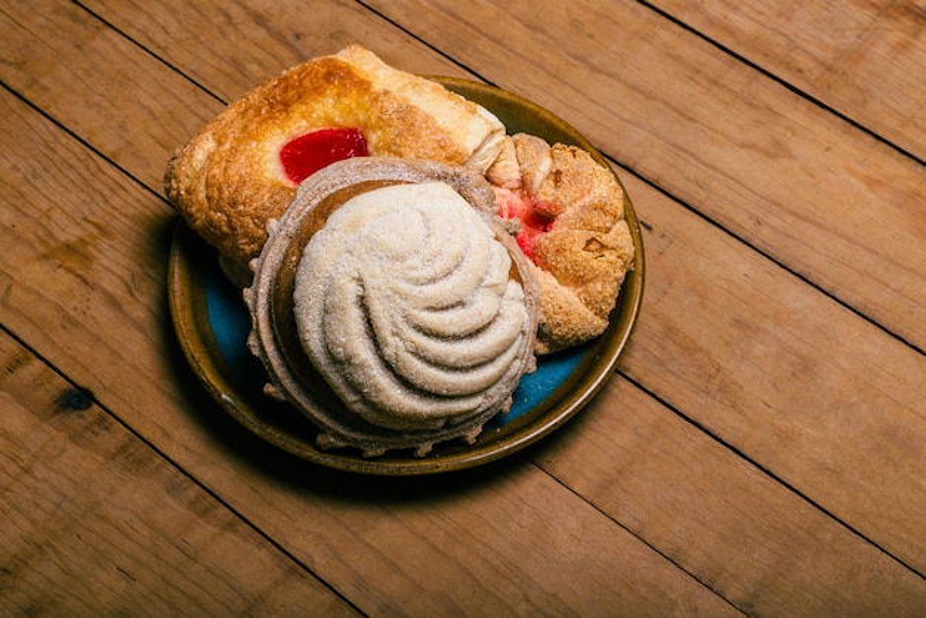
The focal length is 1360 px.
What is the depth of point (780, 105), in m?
0.67
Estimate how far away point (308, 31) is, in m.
0.68
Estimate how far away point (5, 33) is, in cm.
67.1
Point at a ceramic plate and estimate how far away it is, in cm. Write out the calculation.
Location: (293, 432)
Endpoints: (191, 361), (635, 317)
Size in the image = √((635 - 191)² + (361 - 317)²) = 446 px
Actual size ≈ 19.5 cm
Depth = focal length × actual size / size in the image = 1360 × 19.5 / 446 = 59.5 cm
